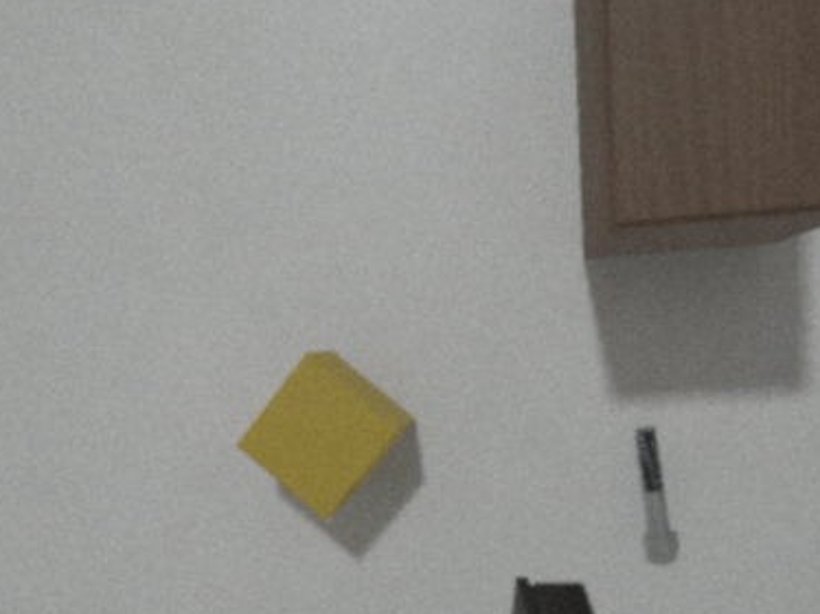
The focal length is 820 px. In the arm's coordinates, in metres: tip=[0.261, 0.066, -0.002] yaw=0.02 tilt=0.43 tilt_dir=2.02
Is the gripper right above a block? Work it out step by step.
Block: at (325, 433)
Going straight down, the gripper lands at: (325, 504)
Offset right in the picture ≈ -0.001 m
Offset up in the picture ≈ 0.019 m
Picture right, in the arm's axes = (cos(yaw), sin(yaw)) = (cos(0.02), sin(0.02)) = (1.000, 0.020)
Picture up, in the arm's axes = (-sin(yaw), cos(yaw)) = (-0.020, 1.000)
Move = offset right × picture right + offset up × picture up = -0.001 × (1.000, 0.020) + 0.019 × (-0.020, 1.000) = (-0.001, 0.019) m
Target = tip + move = (0.261, 0.066) + (-0.001, 0.019) = (0.260, 0.085) m
Distance to move = √((-0.001)² + 0.019²) = 0.019 m
Lined up (within 0.02 m)? 0.019 < 0.02, so yes
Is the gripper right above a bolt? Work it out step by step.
Bolt: at (654, 496)
Going straight down, the gripper lands at: (325, 504)
Offset right in the picture ≈ 0.088 m
Offset up in the picture ≈ 0.001 m
Picture right, in the arm's axes = (cos(yaw), sin(yaw)) = (cos(0.02), sin(0.02)) = (1.000, 0.020)
Picture up, in the arm's axes = (-sin(yaw), cos(yaw)) = (-0.020, 1.000)
Move = offset right × picture right + offset up × picture up = 0.088 × (1.000, 0.020) + 0.001 × (-0.020, 1.000) = (0.088, 0.003) m
Target = tip + move = (0.261, 0.066) + (0.088, 0.003) = (0.349, 0.069) m
Distance to move = √(0.088² + 0.003²) = 0.088 m
Lined up (within 0.02 m)? 0.088 ≥ 0.02, so no
